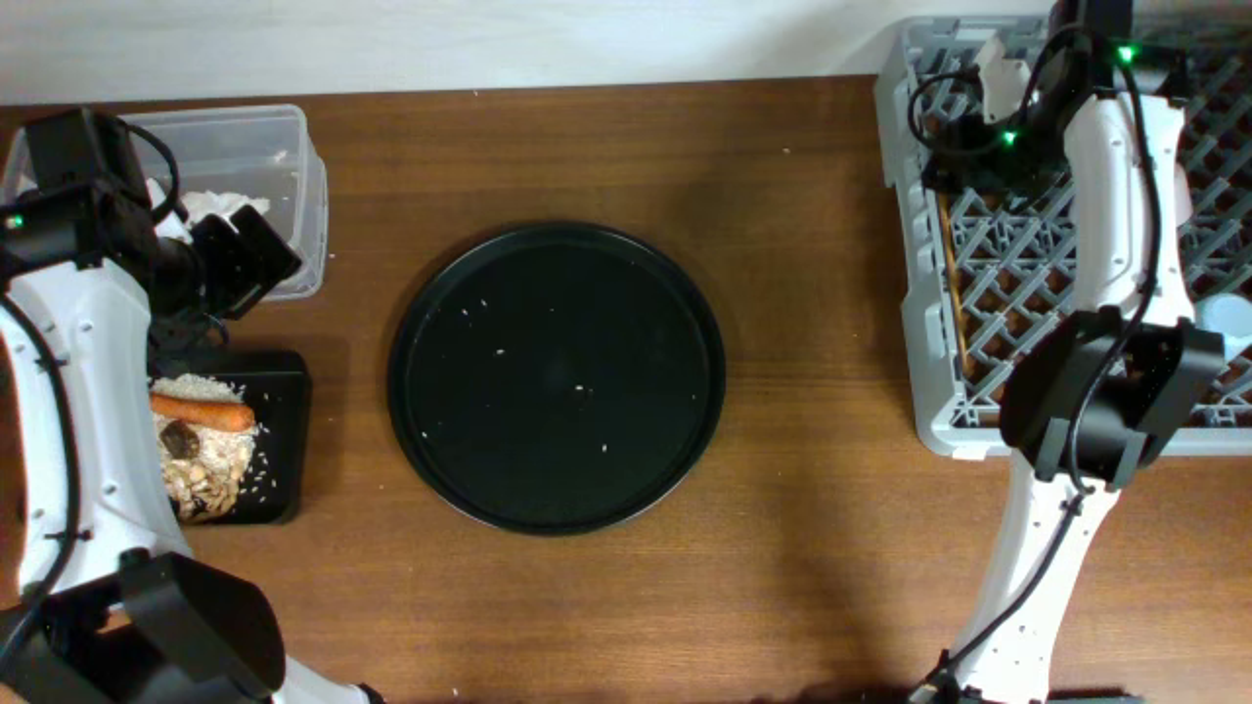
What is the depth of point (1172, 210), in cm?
58.7
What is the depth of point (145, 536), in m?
0.424
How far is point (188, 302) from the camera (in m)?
0.630
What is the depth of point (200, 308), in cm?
64.8
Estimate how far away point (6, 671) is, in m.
0.403
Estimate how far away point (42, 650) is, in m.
0.403
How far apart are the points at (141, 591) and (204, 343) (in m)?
0.393
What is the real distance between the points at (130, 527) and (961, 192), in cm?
71.7
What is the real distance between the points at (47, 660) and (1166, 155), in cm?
71.4
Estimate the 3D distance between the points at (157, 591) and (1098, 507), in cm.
57.7
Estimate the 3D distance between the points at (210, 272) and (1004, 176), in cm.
66.9
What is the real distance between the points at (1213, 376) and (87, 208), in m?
0.669
